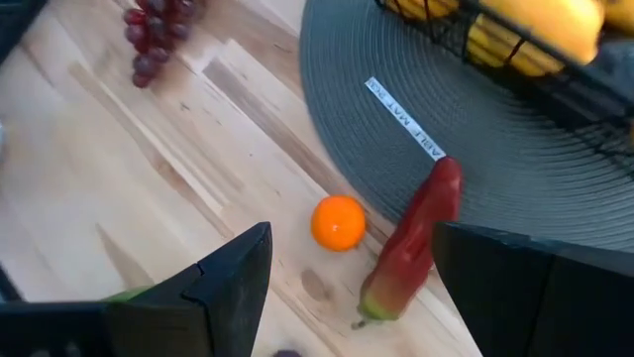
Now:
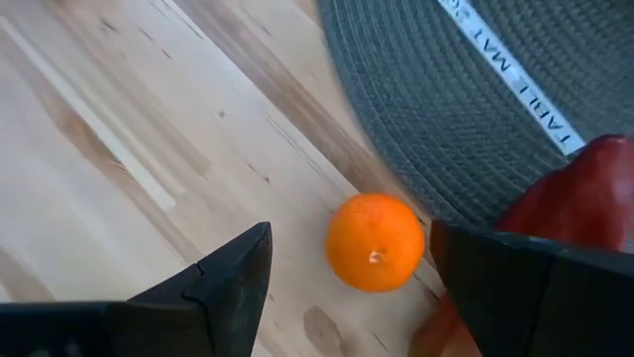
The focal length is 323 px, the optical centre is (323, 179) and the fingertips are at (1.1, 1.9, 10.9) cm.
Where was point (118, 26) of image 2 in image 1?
[191, 107]
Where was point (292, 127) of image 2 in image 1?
[291, 161]
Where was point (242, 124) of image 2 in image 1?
[262, 160]
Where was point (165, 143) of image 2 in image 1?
[218, 174]
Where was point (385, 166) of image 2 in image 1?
[345, 179]
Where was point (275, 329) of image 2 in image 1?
[286, 286]
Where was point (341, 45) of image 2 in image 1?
[317, 113]
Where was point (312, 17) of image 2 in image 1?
[301, 98]
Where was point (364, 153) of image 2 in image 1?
[332, 173]
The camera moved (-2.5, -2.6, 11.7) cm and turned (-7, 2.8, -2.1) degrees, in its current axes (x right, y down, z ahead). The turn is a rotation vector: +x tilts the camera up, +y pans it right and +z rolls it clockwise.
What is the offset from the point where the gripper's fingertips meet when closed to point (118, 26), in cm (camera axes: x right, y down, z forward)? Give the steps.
In image 1: (191, 107)
Lens distortion: small
Corrected for the turn = (191, 107) rotated by (7, -2.8, 2.1) degrees = (170, 57)
Parallax in x = 170 - 118 = 52 px
Pixels from centre = 170 - 323 = -153 px
Depth = (focal length · move right - pixels from centre · move ahead) / parallax = (323 · (-2.5) - (-153) · 11.7) / 52 = (-807.5 - (-1790.1)) / 52 = 982.6 / 52 = 18.9 cm
Right of the camera ≈ -12.2 cm
Down from the camera ≈ -9.1 cm
Offset = (right, down, depth) - fingertips = (-12.2, -9.1, 18.9) - (1.1, 1.9, 10.9) = (-13.3, -11.0, 8.0) cm
Between the fingers? no
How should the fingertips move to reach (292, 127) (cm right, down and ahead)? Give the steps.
In image 1: (291, 161)
Lens distortion: small
Corrected for the turn = (291, 161) rotated by (7, -2.8, 2.1) degrees = (276, 119)
Parallax in x = 276 - 292 = -16 px
Pixels from centre = 276 - 323 = -47 px
Depth = (focal length · move right - pixels from centre · move ahead) / parallax = (323 · (-2.5) - (-47) · 11.7) / (-16) = (-807.5 - (-549.9)) / (-16) = -257.6 / (-16) = 16.1 cm
Right of the camera = (x - centre x) · depth / focal length = (292 - 323) · 16.1 / 323 = -1.5 cm
Down from the camera = (y - centre y) · depth / focal length = (127 - 179) · 16.1 / 323 = -2.6 cm
Offset = (right, down, depth) - fingertips = (-1.5, -2.6, 16.1) - (1.1, 1.9, 10.9) = (-2.6, -4.5, 5.2) cm
Between the fingers? no
